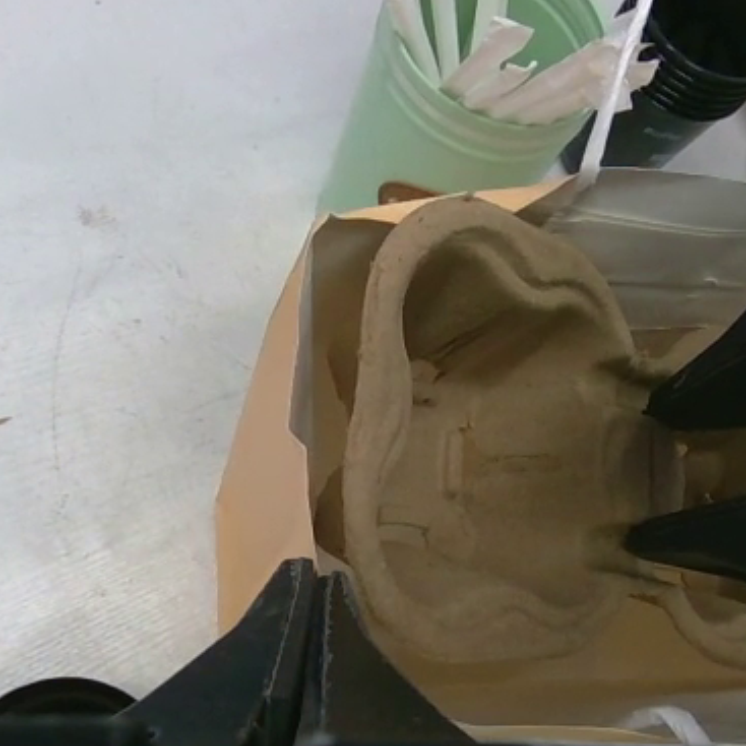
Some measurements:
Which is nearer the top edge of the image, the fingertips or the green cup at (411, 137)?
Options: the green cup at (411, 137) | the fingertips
the green cup at (411, 137)
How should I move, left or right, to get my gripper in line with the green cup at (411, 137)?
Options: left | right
right
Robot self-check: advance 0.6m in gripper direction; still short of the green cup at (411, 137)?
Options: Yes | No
No
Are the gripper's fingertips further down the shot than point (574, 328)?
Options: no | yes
yes
